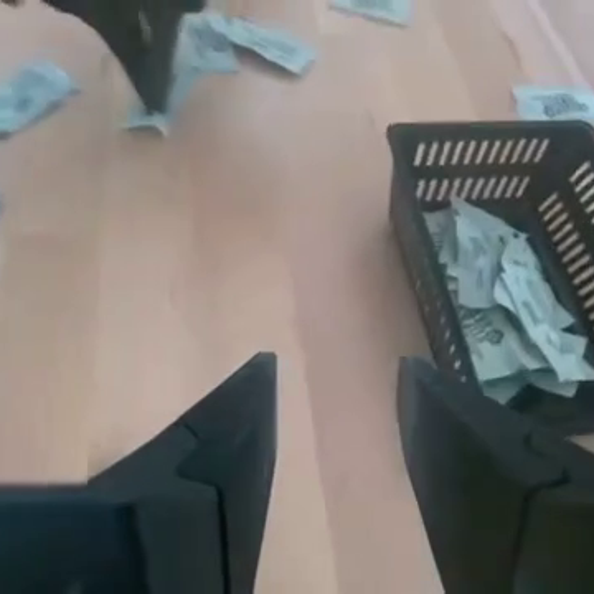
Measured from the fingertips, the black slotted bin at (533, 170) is 23.8 cm away.
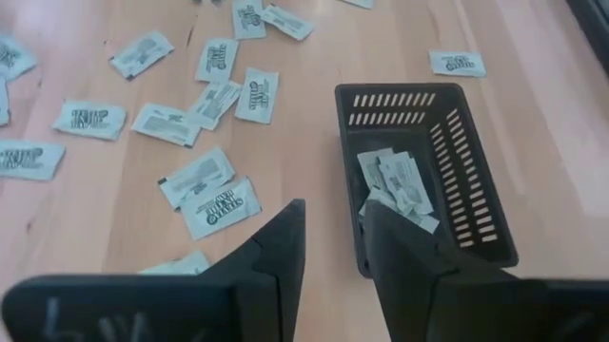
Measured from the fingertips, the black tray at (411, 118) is 22.3 cm away.
